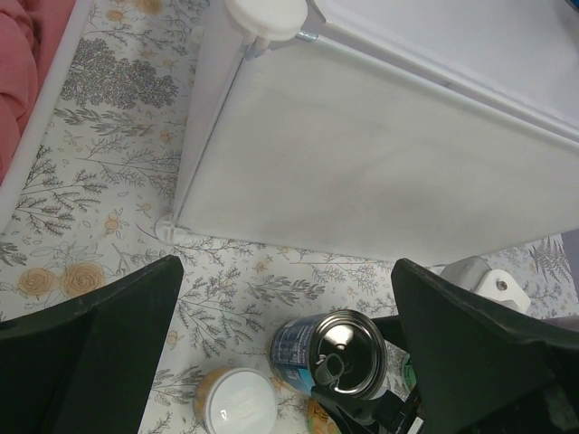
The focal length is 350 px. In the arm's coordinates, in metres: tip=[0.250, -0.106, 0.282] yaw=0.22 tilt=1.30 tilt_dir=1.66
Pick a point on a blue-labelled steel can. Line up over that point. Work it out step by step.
Blue-labelled steel can: at (335, 350)
Going straight down, the gripper lands at: (181, 327)
Offset right in the image: about 0.126 m
Offset up in the image: about -0.026 m
Image right, in the arm's axes = (cos(yaw), sin(yaw)) = (cos(0.22), sin(0.22)) = (0.976, 0.218)
Image up, in the arm's axes = (-sin(yaw), cos(yaw)) = (-0.218, 0.976)
Move = offset right * image right + offset up * image up = 0.126 * (0.976, 0.218) + (-0.026) * (-0.218, 0.976) = (0.129, 0.002) m
New position = tip + move = (0.250, -0.106) + (0.129, 0.002) = (0.379, -0.104) m
Length of the move = sqrt(0.129^2 + 0.002^2) = 0.129 m
Lined up to begin with (within 0.02 m)? 0.129 >= 0.02, so no
